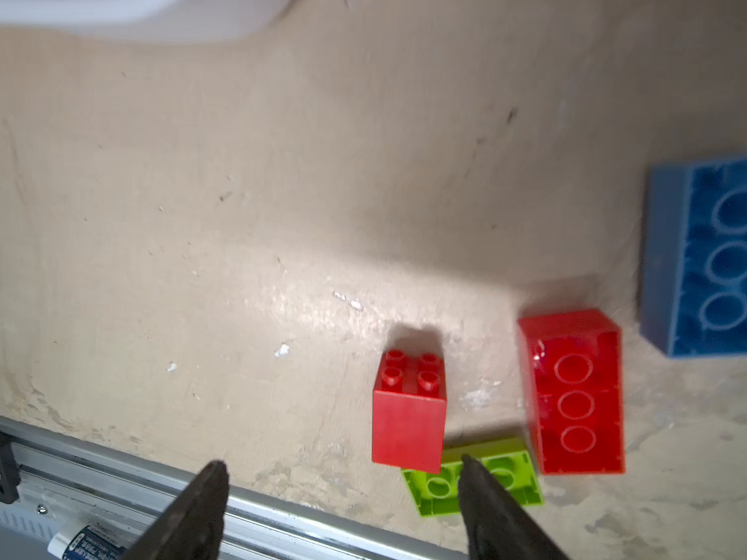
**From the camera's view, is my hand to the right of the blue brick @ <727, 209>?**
no

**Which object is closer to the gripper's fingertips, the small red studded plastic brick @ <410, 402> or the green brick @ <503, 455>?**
the small red studded plastic brick

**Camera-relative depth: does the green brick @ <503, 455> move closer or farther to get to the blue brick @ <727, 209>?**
closer

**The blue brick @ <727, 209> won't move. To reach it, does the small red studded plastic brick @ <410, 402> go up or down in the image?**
up

